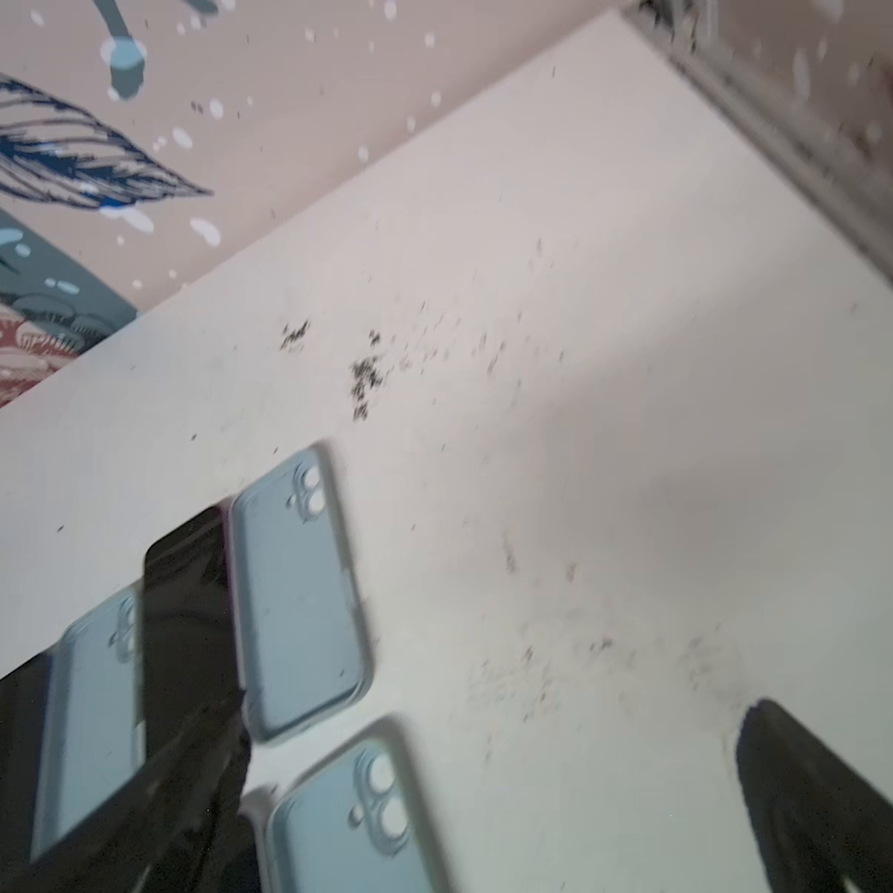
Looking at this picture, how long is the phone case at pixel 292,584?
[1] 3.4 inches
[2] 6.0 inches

[2] 6.0 inches

